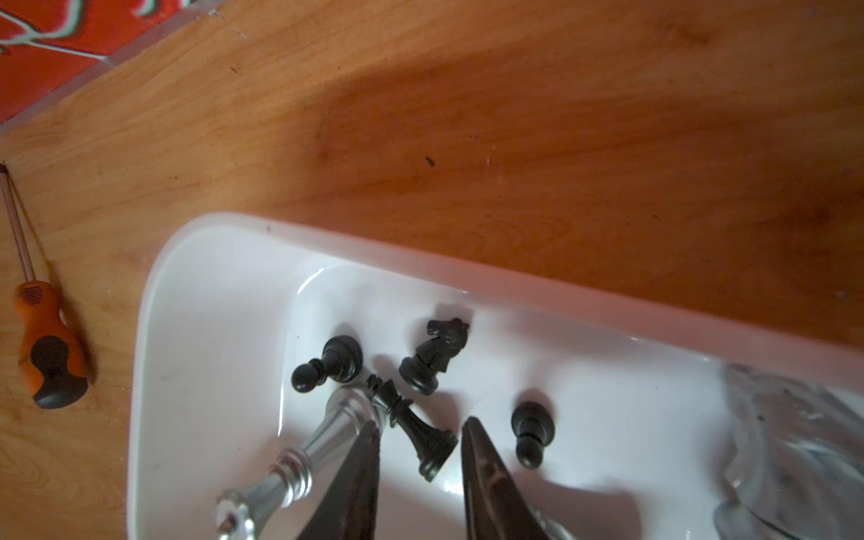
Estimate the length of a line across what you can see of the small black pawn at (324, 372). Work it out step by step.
True span: about 3.1 cm
Opposite edges: (302, 392), (358, 343)
Span in the image = sqrt((358 - 302)^2 + (392 - 343)^2) = 74 px
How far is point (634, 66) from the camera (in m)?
0.10
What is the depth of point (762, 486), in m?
0.08
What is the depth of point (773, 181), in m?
0.09
